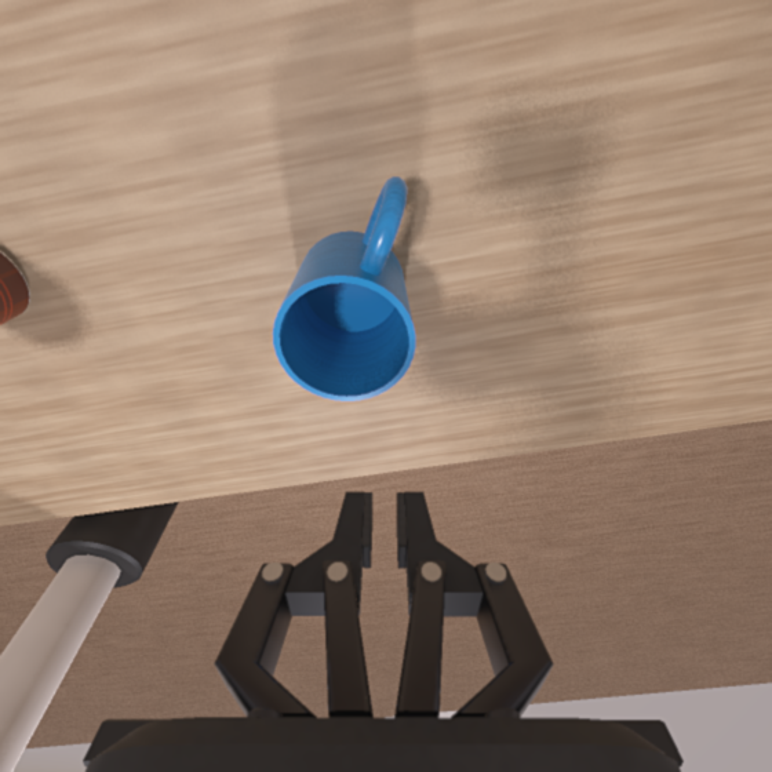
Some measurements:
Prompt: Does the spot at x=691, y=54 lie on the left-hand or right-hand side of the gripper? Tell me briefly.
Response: Easy: right.

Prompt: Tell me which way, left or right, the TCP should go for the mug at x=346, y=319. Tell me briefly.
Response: Confirmed: left.

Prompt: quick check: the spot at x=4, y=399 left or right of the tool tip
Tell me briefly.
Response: Left, judging by the image.

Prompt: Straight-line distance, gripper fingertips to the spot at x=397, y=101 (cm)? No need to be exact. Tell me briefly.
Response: I estimate 19 cm.

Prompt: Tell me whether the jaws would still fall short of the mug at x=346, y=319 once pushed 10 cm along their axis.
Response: Yep.

